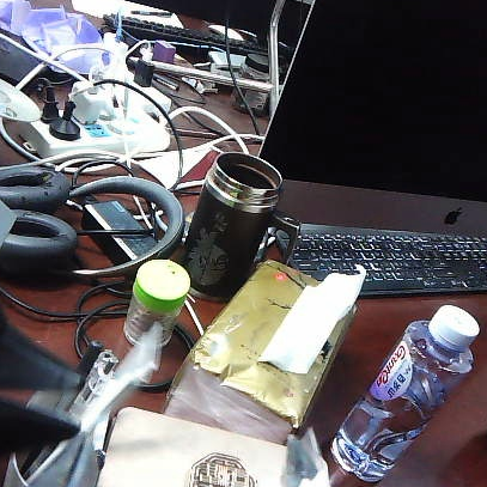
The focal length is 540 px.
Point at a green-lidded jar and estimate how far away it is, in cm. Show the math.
Position in the image: (162, 284)
Edge pixels: (131, 296), (179, 310)
Size in the image = √((179 − 131)² + (310 − 296)²) = 50 px
Real size ≈ 4.7 cm
Depth = focal length × real size ÷ size in the image = 540 × 4.7 ÷ 50 = 50.8 cm
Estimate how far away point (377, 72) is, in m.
0.59
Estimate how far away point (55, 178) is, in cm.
63.1
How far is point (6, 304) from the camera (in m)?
0.53
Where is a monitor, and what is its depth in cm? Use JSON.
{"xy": [443, 108], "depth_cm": 64.5}
